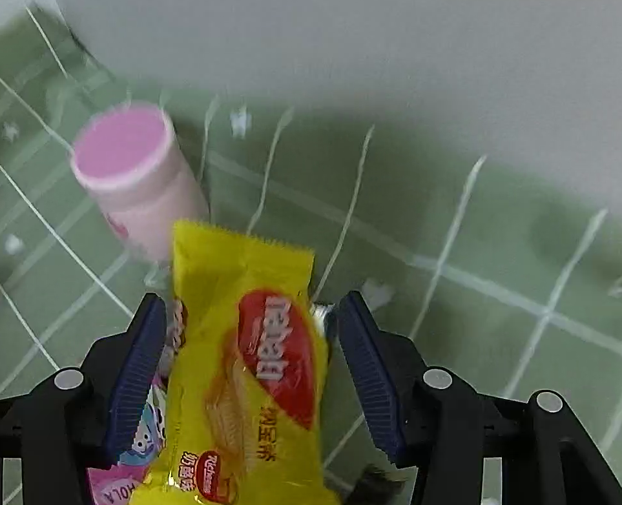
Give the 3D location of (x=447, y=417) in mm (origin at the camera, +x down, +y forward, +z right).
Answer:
(33, 71, 28)

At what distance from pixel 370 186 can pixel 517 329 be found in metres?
0.081

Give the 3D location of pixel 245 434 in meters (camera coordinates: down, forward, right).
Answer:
(0.063, 0.127, -0.020)

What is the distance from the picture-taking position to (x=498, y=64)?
10.8 centimetres

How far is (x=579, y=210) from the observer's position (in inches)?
4.31

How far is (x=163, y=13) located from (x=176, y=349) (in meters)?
0.173

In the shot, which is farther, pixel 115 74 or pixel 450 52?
pixel 115 74

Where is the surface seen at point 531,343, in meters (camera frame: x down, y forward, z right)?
(0.035, 0.126, 0.080)

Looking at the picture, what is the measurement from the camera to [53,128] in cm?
24.6

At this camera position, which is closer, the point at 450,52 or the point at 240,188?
the point at 450,52

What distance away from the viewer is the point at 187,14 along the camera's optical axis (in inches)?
6.67

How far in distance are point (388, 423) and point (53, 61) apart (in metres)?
0.339

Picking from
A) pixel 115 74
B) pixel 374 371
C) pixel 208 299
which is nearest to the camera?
pixel 374 371

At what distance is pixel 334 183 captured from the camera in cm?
17.0

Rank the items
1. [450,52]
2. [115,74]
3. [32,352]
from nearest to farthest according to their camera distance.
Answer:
1. [450,52]
2. [32,352]
3. [115,74]

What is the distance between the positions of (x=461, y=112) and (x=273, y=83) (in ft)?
0.300

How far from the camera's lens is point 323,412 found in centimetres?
15.8

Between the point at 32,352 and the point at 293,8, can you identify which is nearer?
the point at 293,8

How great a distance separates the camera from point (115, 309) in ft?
0.600

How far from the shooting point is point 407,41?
0.121 m

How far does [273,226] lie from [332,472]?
4.53 inches

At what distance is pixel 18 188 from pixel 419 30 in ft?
0.873

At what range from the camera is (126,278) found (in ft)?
0.628
